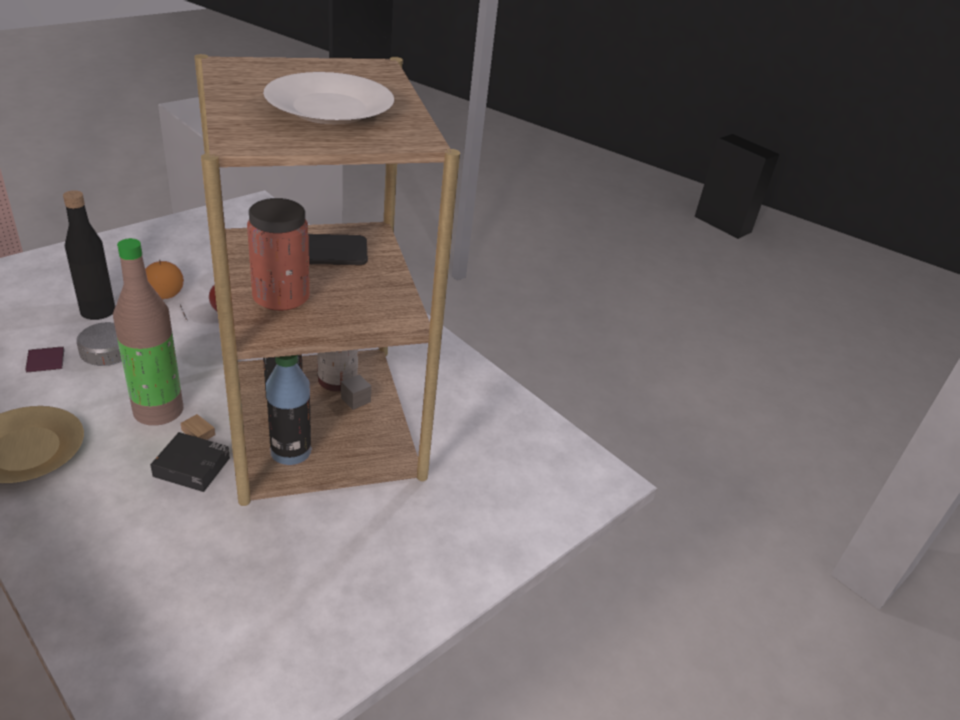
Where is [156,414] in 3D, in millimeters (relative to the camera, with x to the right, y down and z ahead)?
(-496, 84, 1246)

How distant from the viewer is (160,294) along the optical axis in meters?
1.489

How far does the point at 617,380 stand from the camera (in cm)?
279.5

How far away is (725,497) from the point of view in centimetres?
240.6

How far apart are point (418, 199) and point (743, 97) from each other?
1.625 metres

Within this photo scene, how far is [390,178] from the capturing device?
124.4 cm

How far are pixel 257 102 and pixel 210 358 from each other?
566 millimetres

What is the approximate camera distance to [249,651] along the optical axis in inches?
38.49

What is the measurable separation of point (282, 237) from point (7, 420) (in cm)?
56.5

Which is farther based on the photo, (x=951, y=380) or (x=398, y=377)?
(x=951, y=380)

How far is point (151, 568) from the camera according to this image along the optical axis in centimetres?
105.4

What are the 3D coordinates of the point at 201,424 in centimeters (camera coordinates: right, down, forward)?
(-42.8, 9.9, 124.9)

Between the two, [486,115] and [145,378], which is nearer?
[145,378]

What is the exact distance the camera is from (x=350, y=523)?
3.768ft

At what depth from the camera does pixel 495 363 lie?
110.07 inches

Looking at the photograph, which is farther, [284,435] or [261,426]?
[261,426]

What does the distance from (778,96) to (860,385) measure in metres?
1.561

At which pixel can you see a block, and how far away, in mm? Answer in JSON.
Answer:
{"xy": [198, 427], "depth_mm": 1243}
